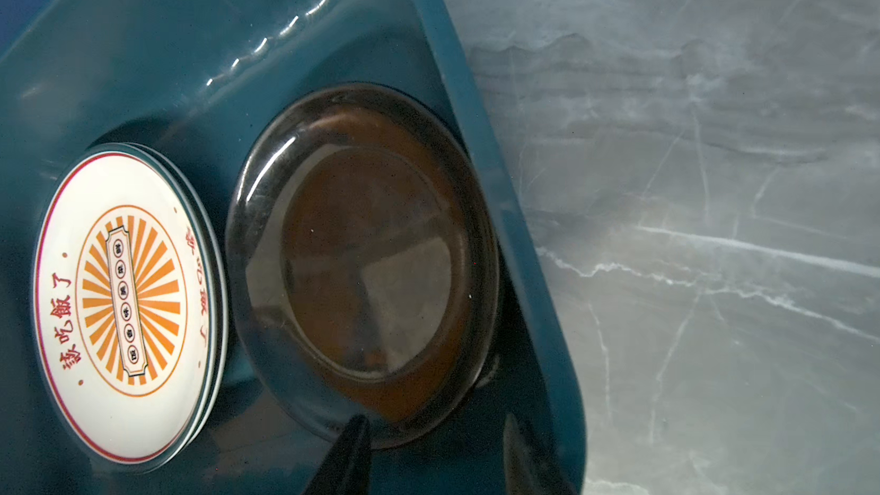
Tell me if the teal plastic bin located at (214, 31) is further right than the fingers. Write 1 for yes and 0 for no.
0

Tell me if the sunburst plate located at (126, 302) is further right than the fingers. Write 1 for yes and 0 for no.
0

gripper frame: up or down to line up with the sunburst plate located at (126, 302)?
down

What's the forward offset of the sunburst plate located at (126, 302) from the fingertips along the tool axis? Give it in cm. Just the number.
12.1

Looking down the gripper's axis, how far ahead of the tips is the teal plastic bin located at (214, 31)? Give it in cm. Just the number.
14.8

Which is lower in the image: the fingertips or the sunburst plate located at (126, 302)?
the fingertips

